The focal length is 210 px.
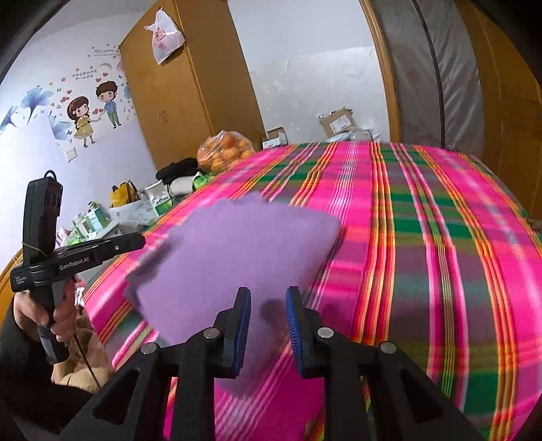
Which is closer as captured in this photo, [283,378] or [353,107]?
[283,378]

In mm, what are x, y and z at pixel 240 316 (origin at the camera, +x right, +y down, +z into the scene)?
(-13, 36, 91)

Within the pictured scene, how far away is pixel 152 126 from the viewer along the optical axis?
4.105ft

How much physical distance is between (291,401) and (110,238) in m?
0.231

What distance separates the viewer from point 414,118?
3.486 feet

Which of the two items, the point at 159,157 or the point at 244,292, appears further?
the point at 159,157

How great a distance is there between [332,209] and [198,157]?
851 millimetres

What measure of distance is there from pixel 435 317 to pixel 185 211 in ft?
1.487

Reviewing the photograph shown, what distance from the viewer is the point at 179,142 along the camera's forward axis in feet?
4.078

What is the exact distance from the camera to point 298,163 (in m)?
0.482

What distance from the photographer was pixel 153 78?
947 mm

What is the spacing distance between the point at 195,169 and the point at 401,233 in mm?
976

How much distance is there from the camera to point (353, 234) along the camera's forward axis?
0.753 feet

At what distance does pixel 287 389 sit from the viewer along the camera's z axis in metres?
0.117

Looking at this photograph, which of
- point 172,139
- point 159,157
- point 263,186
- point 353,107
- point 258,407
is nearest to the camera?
point 258,407

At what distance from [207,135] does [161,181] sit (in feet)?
1.622

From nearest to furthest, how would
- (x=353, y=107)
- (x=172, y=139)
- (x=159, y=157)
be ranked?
(x=353, y=107) → (x=172, y=139) → (x=159, y=157)

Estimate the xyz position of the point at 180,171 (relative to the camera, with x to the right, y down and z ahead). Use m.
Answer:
(-0.445, -0.341, 0.948)

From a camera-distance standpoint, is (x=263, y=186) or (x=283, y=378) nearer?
(x=283, y=378)

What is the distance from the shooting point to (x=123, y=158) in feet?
4.261

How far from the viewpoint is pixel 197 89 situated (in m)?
0.919

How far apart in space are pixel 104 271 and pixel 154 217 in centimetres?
54.3

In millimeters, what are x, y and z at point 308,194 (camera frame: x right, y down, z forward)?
(66, -73, 337)
